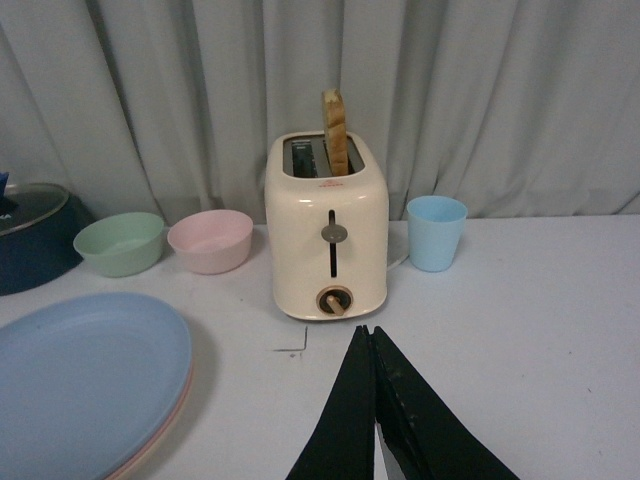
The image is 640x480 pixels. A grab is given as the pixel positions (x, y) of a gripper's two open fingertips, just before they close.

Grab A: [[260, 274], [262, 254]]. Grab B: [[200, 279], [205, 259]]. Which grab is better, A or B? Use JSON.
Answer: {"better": "B", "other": "misses"}

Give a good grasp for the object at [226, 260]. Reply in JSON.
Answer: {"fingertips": [[163, 251], [196, 248]]}

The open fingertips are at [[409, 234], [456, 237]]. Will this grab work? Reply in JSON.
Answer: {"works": false, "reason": "finger_hits_object"}

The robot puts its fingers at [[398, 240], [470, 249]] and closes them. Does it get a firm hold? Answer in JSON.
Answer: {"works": false, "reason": "slips"}

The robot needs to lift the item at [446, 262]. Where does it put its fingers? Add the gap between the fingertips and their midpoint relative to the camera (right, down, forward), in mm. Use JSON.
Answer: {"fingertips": [[399, 231], [467, 241]], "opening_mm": 88, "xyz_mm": [148, -11, 523]}

